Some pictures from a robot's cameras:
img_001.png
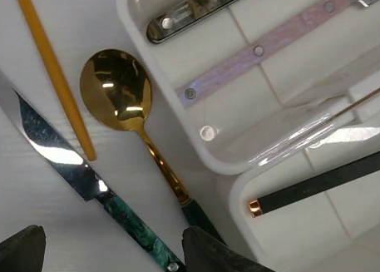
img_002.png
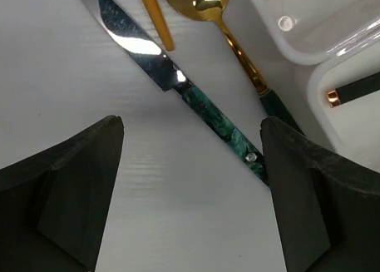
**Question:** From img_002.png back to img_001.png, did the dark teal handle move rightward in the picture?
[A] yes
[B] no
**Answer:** [B]

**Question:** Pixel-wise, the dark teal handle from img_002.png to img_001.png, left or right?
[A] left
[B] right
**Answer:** [A]

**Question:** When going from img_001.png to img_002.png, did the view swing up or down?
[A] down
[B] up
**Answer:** [A]

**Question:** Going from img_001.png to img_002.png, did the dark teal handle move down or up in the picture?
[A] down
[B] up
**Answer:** [B]

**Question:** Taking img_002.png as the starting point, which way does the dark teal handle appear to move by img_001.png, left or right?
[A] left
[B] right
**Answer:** [A]

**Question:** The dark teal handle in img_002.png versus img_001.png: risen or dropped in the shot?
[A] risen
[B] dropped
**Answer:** [A]

